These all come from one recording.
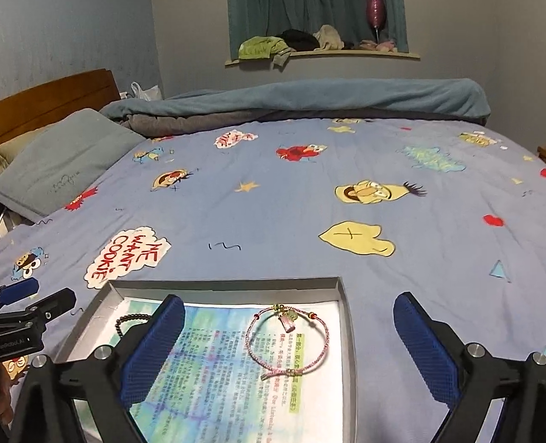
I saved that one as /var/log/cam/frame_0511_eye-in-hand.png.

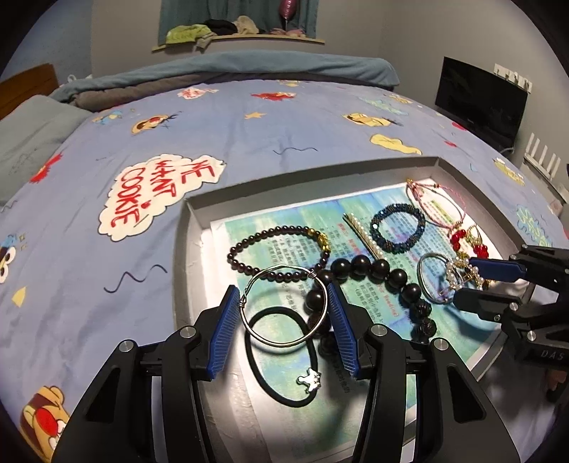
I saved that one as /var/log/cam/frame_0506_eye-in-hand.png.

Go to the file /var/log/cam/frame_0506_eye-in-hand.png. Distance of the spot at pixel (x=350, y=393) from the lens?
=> Roughly 9.2 cm.
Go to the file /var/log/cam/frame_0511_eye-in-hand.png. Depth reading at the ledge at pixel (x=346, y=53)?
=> Maybe 171.5 cm.
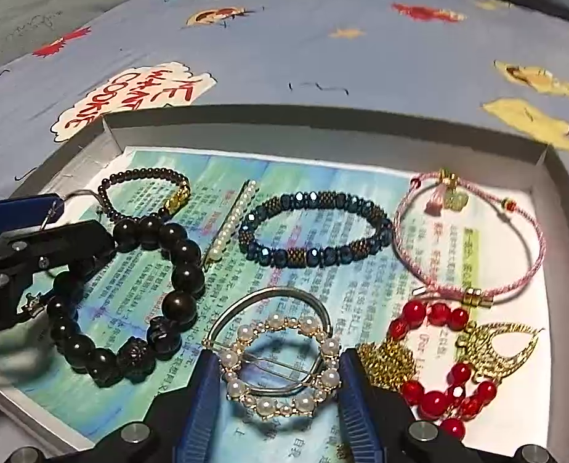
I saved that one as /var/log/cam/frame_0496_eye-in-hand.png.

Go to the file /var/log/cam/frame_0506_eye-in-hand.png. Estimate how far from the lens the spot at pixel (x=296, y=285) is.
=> I'd estimate 14.1 cm.
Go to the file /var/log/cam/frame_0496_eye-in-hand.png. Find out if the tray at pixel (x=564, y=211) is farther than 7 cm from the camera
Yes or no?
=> yes
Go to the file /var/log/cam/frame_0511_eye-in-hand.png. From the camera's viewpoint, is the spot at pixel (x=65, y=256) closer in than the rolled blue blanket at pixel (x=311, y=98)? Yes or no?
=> yes
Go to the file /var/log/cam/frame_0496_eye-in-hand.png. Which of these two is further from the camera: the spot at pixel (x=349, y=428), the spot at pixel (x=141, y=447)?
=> The spot at pixel (x=349, y=428) is further.
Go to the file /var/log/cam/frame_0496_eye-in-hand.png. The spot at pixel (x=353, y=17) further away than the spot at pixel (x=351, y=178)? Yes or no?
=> yes
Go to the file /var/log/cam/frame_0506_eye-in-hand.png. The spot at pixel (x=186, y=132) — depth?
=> Roughly 32.7 cm.
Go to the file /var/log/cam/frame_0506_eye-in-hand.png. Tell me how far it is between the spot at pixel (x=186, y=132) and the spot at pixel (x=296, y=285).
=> Somewhere around 33.6 cm.
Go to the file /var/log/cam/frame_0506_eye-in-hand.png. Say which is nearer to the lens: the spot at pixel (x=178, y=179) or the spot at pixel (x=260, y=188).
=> Closer: the spot at pixel (x=260, y=188)
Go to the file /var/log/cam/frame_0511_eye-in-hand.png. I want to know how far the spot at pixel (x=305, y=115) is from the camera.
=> That's 98.2 cm.
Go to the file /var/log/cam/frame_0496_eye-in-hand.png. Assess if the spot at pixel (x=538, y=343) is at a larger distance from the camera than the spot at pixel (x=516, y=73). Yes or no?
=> no
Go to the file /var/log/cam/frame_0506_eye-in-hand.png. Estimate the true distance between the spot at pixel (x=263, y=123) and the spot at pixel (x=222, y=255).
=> Around 28.8 cm, point to point.
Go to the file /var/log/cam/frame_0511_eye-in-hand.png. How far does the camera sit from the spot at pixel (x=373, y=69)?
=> Around 174.0 cm.
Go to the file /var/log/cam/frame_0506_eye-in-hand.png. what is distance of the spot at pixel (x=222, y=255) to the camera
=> It's roughly 15.7 cm from the lens.
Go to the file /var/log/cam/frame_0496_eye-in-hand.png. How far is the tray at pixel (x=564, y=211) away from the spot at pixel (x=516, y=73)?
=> Straight line: 28.3 cm.
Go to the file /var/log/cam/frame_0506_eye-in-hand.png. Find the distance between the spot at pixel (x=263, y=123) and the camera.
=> About 35.2 cm.
